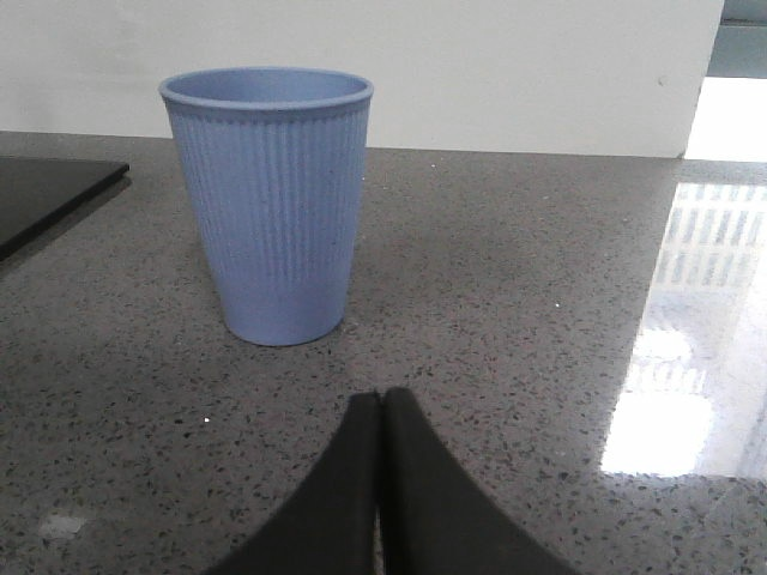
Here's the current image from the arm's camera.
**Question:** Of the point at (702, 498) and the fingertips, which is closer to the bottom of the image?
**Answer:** The point at (702, 498) is closer to the bottom edge than the fingertips.

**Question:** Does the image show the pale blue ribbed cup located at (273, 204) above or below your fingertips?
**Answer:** In the image, the pale blue ribbed cup located at (273, 204) is above the fingertips.

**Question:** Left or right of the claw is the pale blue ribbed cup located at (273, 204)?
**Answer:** Left for the pale blue ribbed cup located at (273, 204).

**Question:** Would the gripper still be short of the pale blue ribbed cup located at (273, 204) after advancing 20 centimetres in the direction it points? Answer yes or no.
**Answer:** No.

